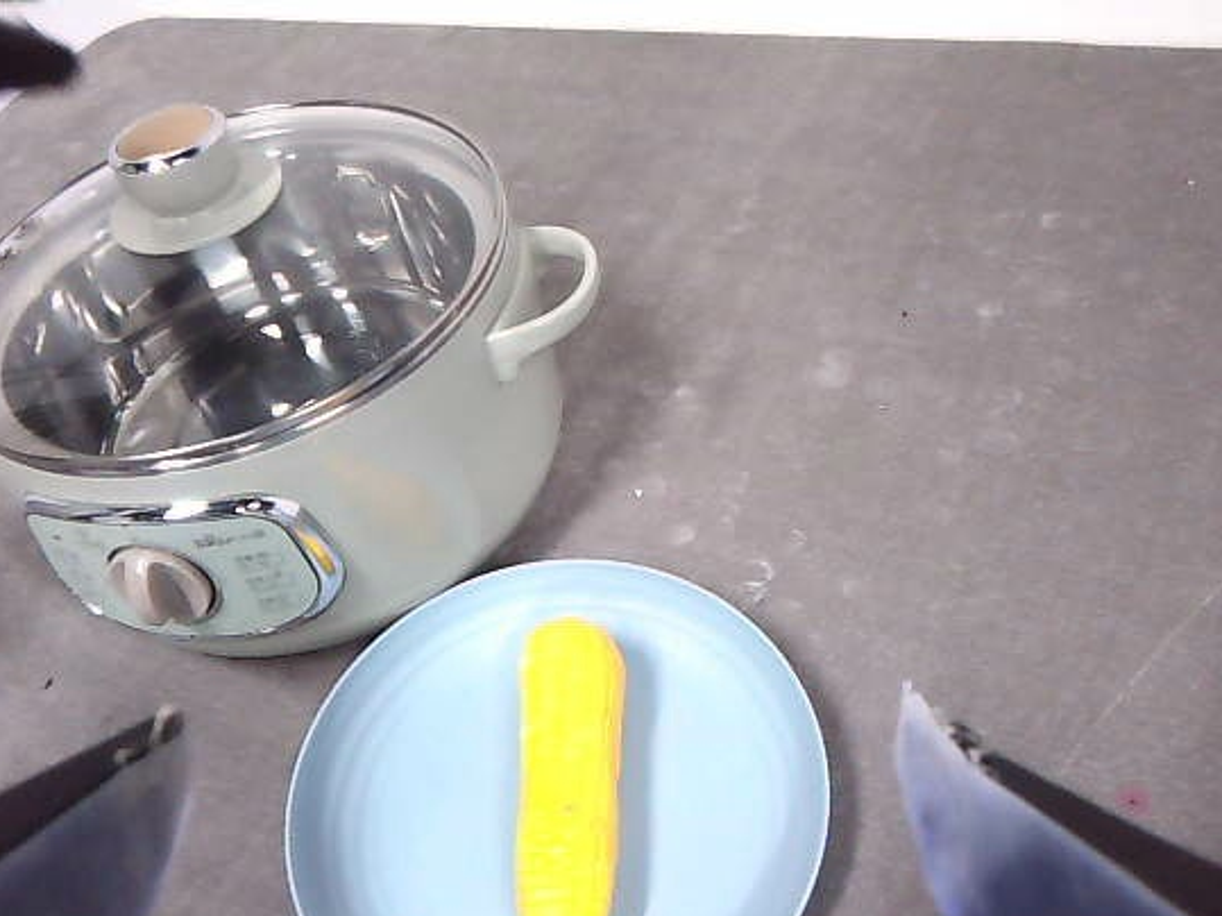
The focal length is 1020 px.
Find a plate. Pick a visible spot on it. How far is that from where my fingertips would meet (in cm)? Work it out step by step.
Where the fingertips would meet: at (552, 738), depth ~ 13.4 cm
Plate: at (717, 794), depth ~ 37.8 cm
Forward = object depth - fingertip depth = 37.8 - 13.4 = 24.4 cm
Right of the fingertips ~ 6.1 cm
Down from the fingertips ~ 6.8 cm
Straight-line distance = sqrt(forward**2 + right**2 + down**2) = sqrt(24.4**2 + 6.1**2 + 6.8**2) = 26.1 cm
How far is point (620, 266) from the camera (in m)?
0.60
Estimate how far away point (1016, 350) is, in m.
0.50
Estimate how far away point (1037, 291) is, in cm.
52.3
